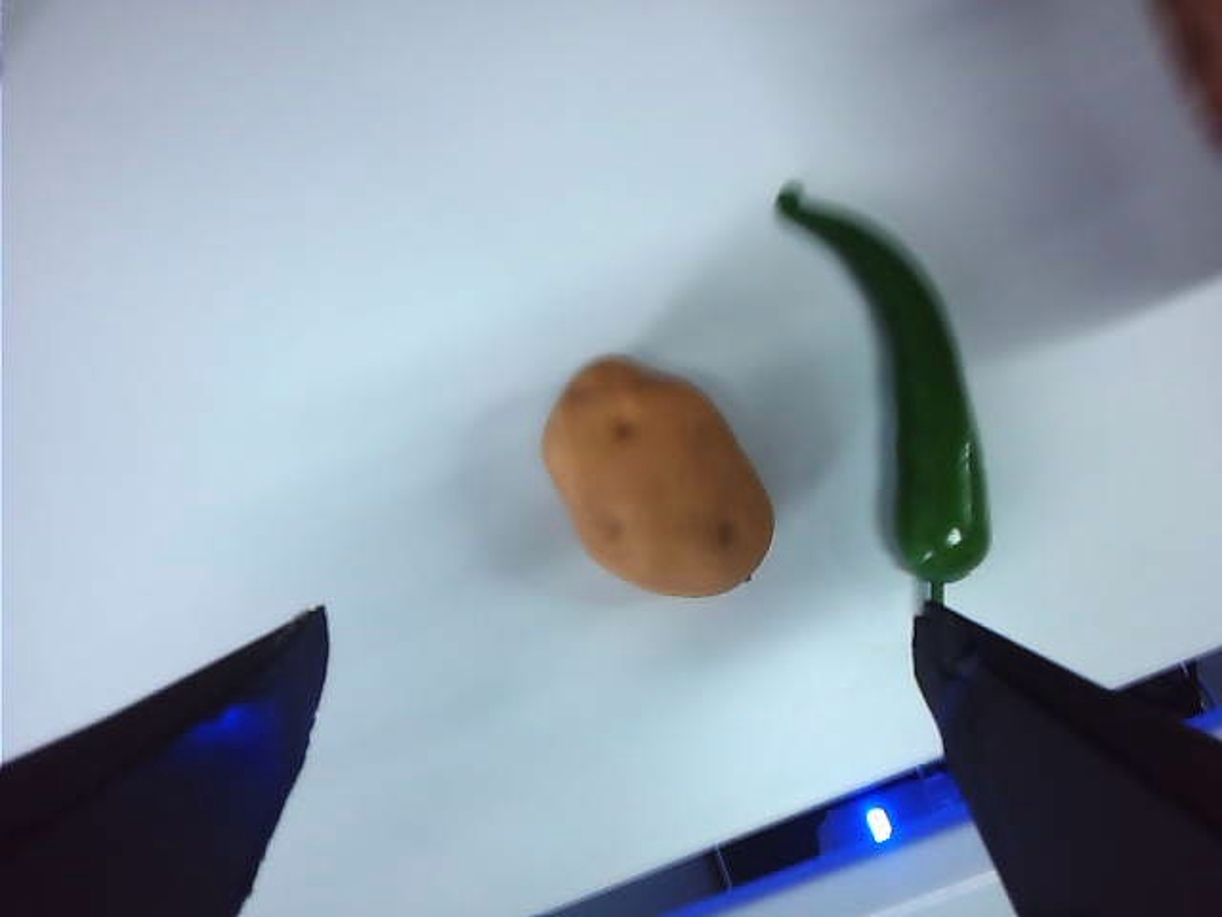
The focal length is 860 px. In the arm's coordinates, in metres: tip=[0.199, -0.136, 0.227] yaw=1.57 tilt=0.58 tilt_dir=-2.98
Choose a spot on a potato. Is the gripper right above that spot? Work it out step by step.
Potato: pixel (655, 478)
Going straight down, the gripper lands at: (681, 641)
Offset right in the picture ~ -0.004 m
Offset up in the picture ~ 0.049 m
Picture right, in the arm's axes = (cos(yaw), sin(yaw)) = (cos(1.57), sin(1.57)) = (0.001, 1.000)
Picture up, in the arm's axes = (-sin(yaw), cos(yaw)) = (-1.000, 0.001)
Move = offset right * picture right + offset up * picture up = -0.004 * (0.001, 1.000) + 0.049 * (-1.000, 0.001) = (-0.049, -0.004) m
New position = tip + move = (0.199, -0.136) + (-0.049, -0.004) = (0.150, -0.140) m
Distance to move = sqrt((-0.049)**2 + (-0.004)**2) = 0.049 m
Lined up (within 0.02 m)? 0.049 >= 0.02, so no
